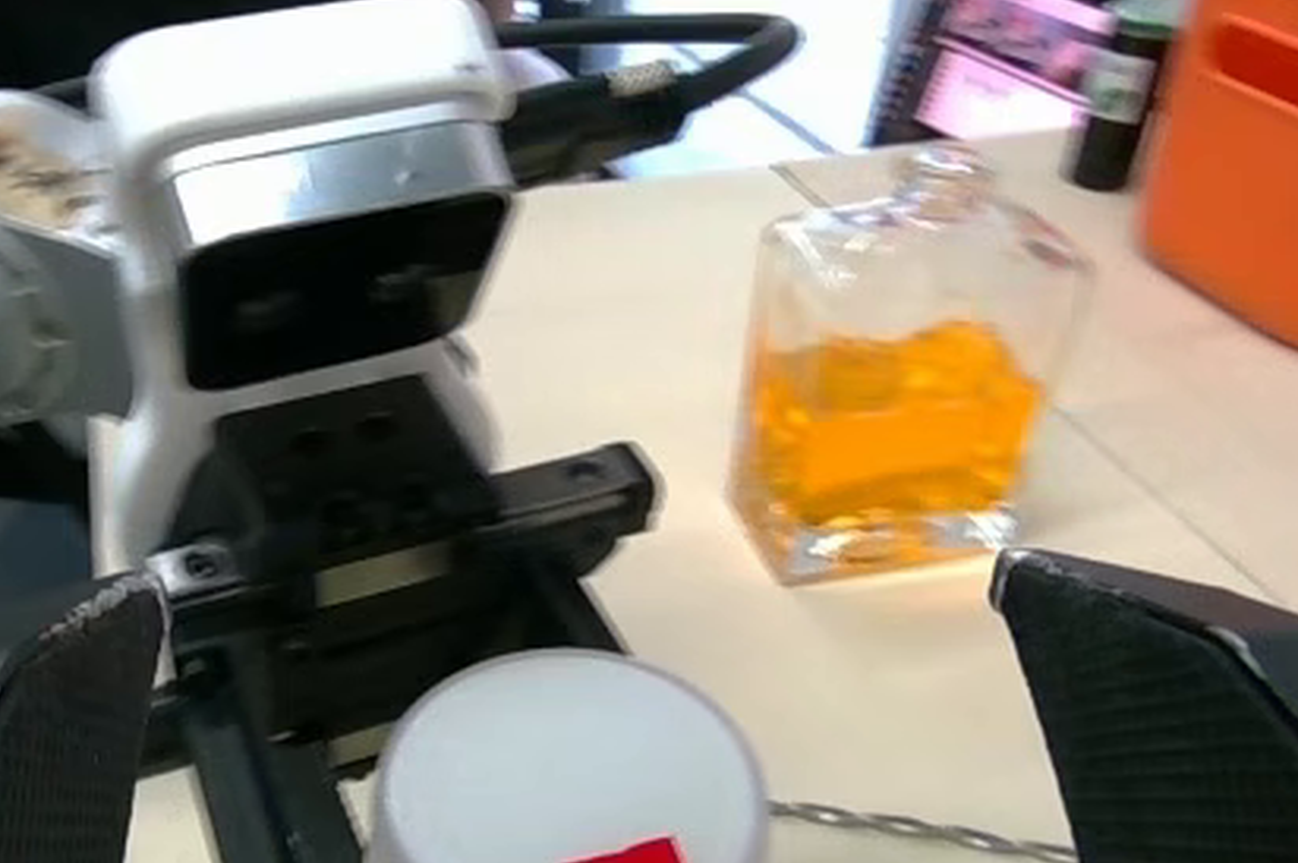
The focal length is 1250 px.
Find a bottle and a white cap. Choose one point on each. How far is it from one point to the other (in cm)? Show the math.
Bottle: pixel (918, 310), depth ≈ 38.7 cm
White cap: pixel (568, 851), depth ≈ 10.2 cm
Gap in the image plane ≈ 15.9 cm
Depth gap = 38.7 − 10.2 = 28.5 cm
Total distance = √(gap in the image plane² + depth gap²) = √(15.9² + 28.5²) = 32.6 cm
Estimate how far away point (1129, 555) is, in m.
0.445
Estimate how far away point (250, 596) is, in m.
0.165
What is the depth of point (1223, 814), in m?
0.074
